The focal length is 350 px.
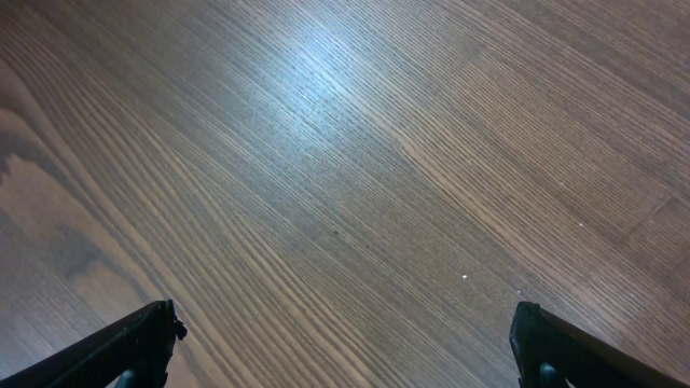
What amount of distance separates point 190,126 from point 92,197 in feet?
0.365

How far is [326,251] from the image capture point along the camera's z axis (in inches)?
10.68

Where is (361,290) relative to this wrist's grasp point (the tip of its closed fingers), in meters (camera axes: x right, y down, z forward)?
(0.013, 0.039, 0.171)

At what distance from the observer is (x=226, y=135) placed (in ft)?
0.942

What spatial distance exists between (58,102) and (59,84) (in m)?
0.017

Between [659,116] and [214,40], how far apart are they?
34.1cm

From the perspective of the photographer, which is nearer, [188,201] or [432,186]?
[432,186]

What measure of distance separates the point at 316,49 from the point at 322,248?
0.158 meters

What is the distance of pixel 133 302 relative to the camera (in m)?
0.296

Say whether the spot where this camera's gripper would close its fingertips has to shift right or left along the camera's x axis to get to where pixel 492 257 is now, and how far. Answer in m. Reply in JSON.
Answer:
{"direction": "right", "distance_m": 0.107}

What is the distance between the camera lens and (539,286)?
0.248 m

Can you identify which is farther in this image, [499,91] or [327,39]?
[327,39]

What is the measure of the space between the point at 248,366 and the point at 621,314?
277mm

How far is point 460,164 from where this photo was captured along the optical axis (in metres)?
0.259

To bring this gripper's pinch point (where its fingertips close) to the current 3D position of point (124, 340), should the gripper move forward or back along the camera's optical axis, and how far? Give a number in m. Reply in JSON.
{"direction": "back", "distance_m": 0.021}

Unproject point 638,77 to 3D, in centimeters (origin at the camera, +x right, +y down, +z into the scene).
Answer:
(20.6, -8.3, 24.3)

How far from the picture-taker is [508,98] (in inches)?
10.06

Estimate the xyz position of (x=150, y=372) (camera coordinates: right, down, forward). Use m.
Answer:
(-0.047, 0.043, 0.084)

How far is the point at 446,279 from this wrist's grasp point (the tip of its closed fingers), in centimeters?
18.1

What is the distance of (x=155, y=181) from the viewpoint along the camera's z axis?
296 mm

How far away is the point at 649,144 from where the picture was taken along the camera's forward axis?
0.240 metres

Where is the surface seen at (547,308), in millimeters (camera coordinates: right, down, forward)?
(143, 81, 246)

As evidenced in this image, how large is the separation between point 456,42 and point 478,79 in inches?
1.29

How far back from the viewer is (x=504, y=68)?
0.842ft

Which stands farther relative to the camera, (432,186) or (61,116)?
(61,116)
